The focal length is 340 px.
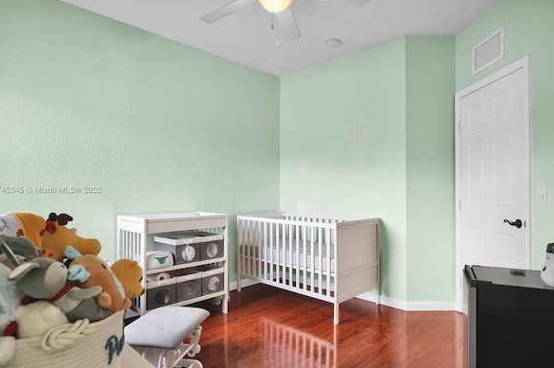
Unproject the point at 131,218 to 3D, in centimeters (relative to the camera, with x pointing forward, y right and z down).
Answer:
(258, -109, 26)

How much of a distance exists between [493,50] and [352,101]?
1252 mm

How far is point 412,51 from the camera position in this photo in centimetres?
301

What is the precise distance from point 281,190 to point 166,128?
5.12 feet

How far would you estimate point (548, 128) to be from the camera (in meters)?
2.01

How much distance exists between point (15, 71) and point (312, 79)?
103 inches

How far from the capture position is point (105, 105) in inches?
107

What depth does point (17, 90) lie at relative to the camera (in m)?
2.31

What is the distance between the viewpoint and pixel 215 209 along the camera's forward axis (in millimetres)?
3448

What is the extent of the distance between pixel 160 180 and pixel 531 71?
113 inches

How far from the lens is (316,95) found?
3.74 meters

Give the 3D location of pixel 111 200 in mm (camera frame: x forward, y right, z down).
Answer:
(2730, -1321, 129)

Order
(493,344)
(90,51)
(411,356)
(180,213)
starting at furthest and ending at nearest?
(180,213) → (90,51) → (411,356) → (493,344)

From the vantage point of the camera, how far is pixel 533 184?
6.92 ft

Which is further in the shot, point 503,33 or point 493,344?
point 503,33

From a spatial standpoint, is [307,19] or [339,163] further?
[339,163]

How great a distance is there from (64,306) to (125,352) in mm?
353

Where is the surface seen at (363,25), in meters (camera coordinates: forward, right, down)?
(2.82, 0.72, -1.31)

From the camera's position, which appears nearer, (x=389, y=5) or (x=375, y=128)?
(x=389, y=5)

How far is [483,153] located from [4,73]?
3.45 metres

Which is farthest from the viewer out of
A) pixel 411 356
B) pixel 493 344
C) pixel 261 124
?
pixel 261 124

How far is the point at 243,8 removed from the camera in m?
2.59

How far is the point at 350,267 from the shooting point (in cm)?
286
